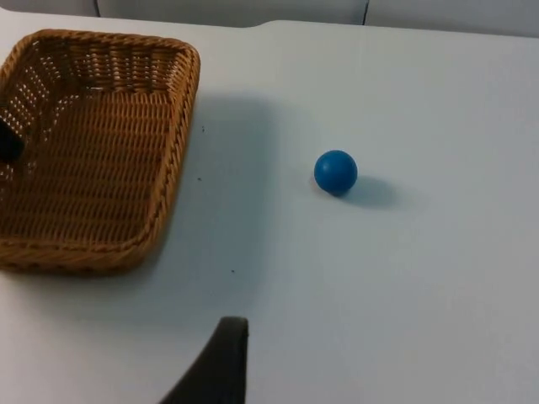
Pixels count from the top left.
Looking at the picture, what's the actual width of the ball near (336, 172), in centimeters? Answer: Just about 4.2 centimeters.
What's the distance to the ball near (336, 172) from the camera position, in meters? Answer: The depth is 0.487 meters.
